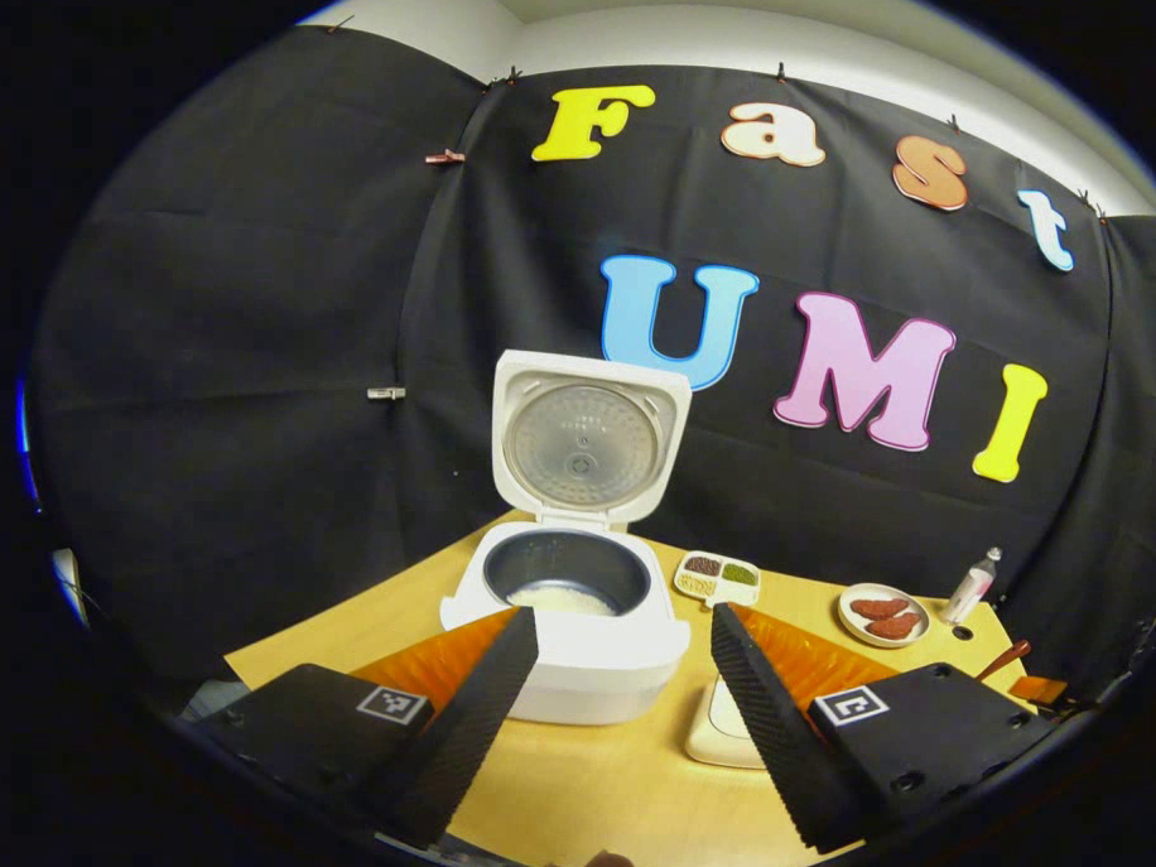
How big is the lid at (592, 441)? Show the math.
Physical span ≈ 24.1 cm
Opposite edges: (493, 430), (676, 451)
Span in the image = √((676 - 493)² + (451 - 430)²) = 184 px
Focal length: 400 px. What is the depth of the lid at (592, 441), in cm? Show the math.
Depth = focal length × physical span / span in the image = 400 × 24.1 / 184 = 52.4 cm
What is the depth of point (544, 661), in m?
0.270
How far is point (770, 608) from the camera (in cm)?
61.4
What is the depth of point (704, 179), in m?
0.704
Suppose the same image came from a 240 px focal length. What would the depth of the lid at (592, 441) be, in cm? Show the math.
Depth = focal length × physical span / span in the image = 240 × 24.1 / 184 = 31.4 cm
